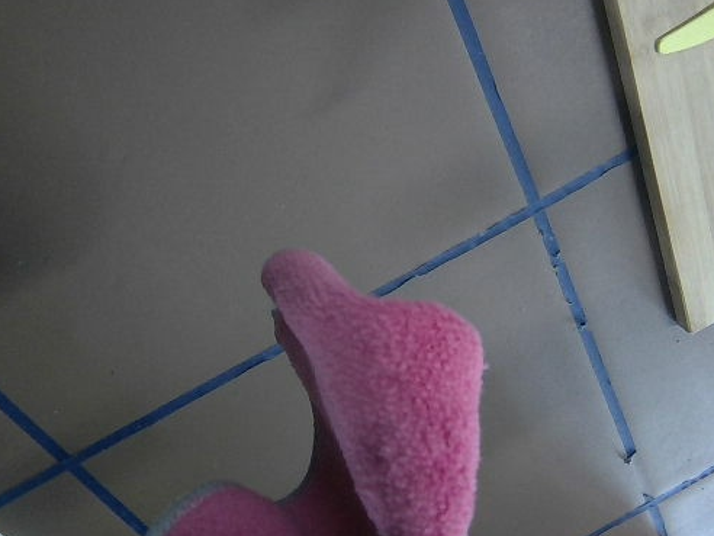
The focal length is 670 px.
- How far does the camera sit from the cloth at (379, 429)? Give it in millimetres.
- 144mm
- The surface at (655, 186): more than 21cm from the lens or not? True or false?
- True
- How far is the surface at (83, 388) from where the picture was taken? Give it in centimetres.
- 48.2cm
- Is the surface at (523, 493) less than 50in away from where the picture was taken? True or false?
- True
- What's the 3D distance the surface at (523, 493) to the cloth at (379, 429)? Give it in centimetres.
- 55.1cm
